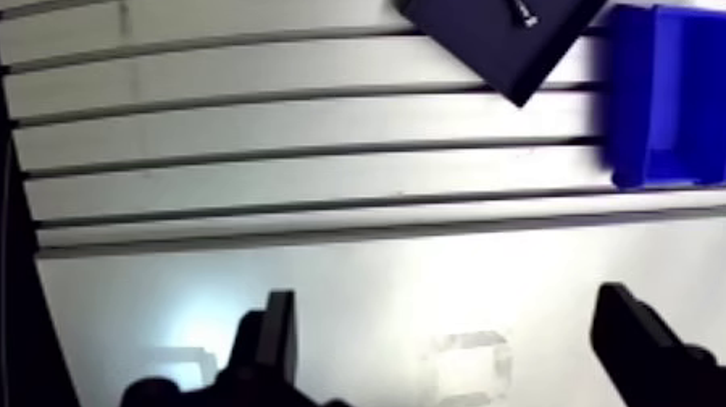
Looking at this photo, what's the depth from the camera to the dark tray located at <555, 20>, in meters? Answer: 0.491 meters
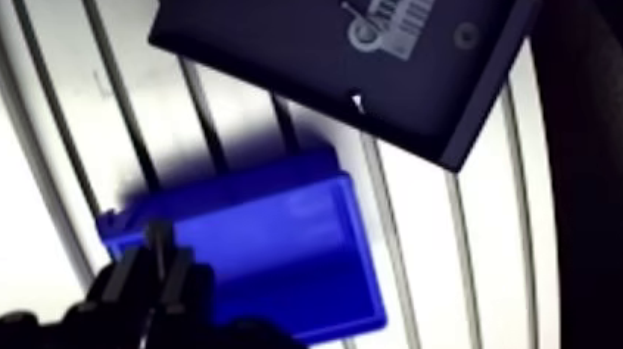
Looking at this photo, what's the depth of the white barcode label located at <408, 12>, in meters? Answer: 0.342 meters
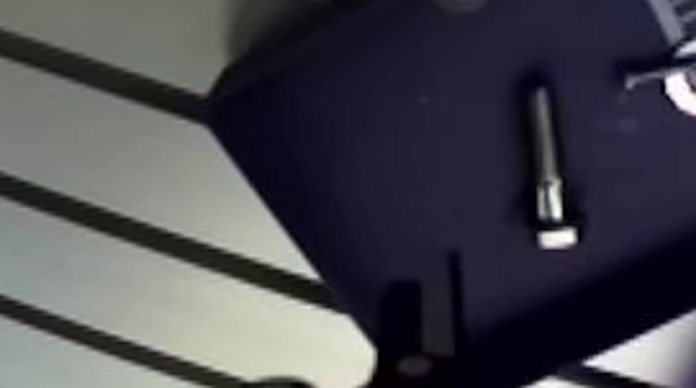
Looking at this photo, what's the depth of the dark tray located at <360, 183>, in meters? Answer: 0.294 meters
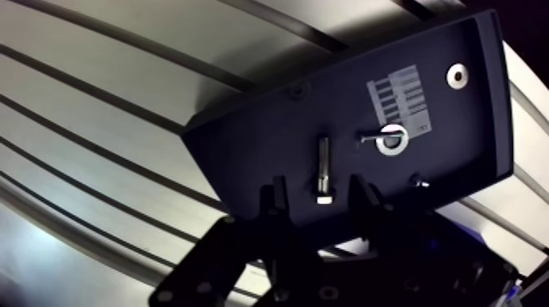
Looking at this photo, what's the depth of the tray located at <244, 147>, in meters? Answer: 0.217 meters
